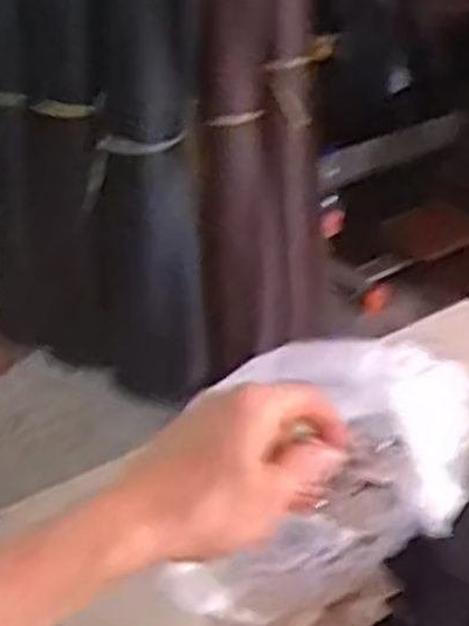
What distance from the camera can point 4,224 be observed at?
184.2 cm

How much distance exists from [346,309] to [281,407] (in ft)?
5.325

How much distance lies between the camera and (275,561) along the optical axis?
0.546 m

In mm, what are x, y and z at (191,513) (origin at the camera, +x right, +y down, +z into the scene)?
(-19, 91, 418)

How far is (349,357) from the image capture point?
1.844 ft

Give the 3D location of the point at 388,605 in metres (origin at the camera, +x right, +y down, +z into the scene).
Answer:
(0.090, 0.169, 0.524)

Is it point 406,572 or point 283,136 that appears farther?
point 283,136

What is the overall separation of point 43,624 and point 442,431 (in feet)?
0.814

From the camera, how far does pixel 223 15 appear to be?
1.642 metres

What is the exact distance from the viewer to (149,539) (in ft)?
1.339

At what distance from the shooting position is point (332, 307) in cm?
199.8

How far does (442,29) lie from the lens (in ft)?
7.098

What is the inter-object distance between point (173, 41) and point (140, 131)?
18.7 centimetres

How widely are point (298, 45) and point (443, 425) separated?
1.365 metres

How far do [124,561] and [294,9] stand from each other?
4.919 feet

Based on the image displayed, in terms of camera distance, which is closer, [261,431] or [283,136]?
[261,431]

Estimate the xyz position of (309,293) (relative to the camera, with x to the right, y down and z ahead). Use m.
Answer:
(0.163, -0.044, 1.919)

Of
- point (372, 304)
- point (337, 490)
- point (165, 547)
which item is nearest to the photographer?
point (165, 547)

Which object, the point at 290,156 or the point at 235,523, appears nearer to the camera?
the point at 235,523

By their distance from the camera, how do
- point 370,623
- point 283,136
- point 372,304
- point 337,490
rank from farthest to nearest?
point 372,304, point 283,136, point 337,490, point 370,623

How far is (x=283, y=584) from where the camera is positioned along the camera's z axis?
21.17 inches

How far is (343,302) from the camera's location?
6.748 ft

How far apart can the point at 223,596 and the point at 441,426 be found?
0.161m
